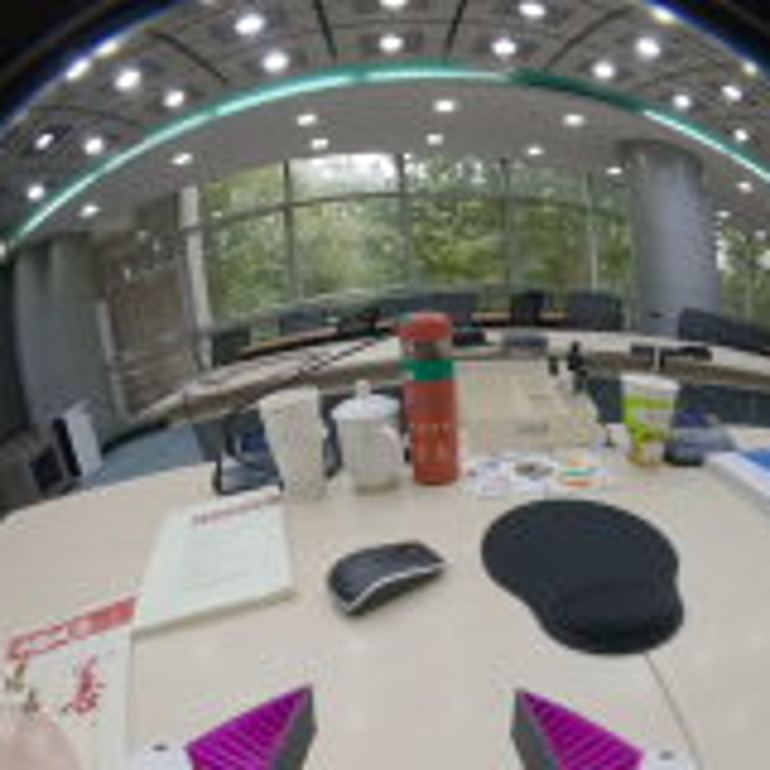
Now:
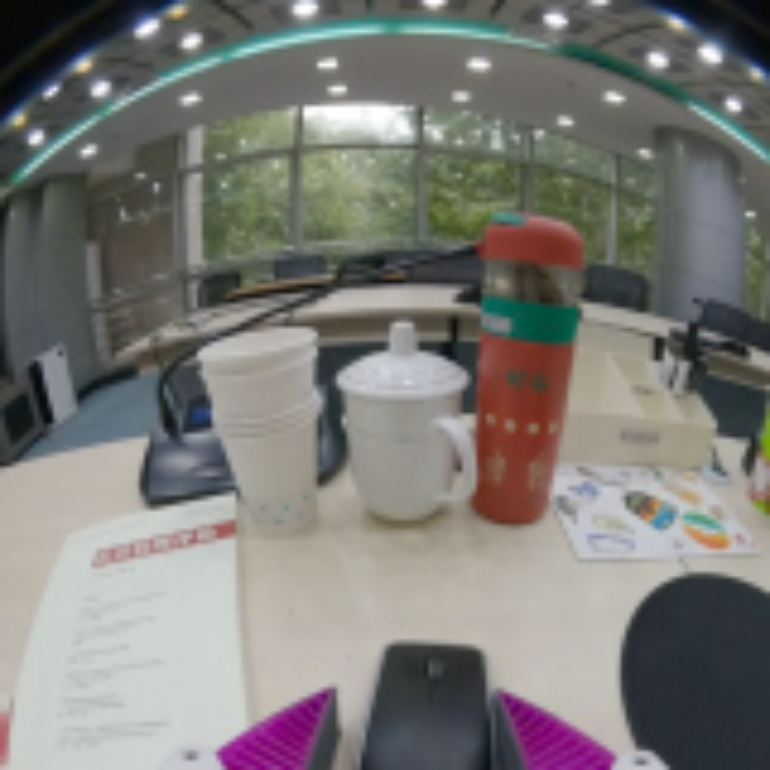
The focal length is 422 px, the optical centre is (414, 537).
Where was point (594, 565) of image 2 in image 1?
[481, 499]
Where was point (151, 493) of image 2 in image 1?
[223, 488]
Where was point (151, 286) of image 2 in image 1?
[165, 344]
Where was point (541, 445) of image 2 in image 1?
[442, 437]
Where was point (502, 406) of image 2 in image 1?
[418, 418]
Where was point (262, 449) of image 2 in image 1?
[294, 451]
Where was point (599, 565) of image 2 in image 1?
[484, 499]
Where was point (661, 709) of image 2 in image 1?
[504, 554]
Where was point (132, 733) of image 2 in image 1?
[227, 579]
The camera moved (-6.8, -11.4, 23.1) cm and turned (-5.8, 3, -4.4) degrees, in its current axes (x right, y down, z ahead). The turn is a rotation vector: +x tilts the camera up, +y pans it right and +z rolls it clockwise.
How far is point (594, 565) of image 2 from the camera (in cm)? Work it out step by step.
Match in image 1: (481, 499)
Lens distortion: too large to triangulate
Depth by eye ≈ 28.5 cm
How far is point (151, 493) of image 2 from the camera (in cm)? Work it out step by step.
Match in image 1: (223, 488)
Lens distortion: too large to triangulate
Depth by eye ≈ 33.1 cm
